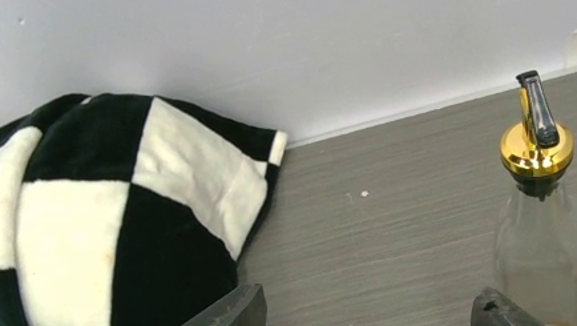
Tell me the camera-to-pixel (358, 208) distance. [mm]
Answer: 628
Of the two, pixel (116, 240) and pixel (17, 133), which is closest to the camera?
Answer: pixel (116, 240)
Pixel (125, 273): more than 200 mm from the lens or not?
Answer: Yep.
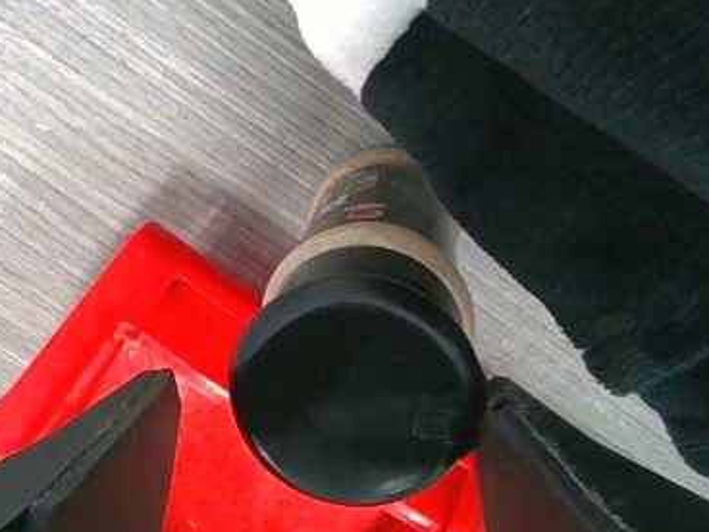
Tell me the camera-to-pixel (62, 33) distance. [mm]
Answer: 219
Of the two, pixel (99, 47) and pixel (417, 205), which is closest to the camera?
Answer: pixel (417, 205)
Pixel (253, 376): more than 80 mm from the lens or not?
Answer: Yep.
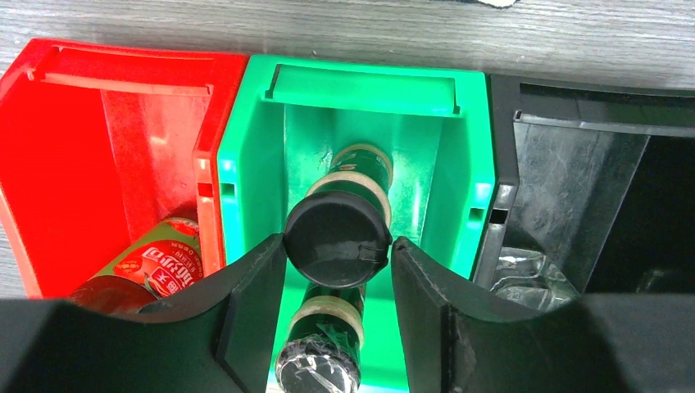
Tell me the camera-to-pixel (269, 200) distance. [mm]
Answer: 208
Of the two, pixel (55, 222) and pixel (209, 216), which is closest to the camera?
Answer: pixel (209, 216)
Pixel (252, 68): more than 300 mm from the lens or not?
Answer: Nope.
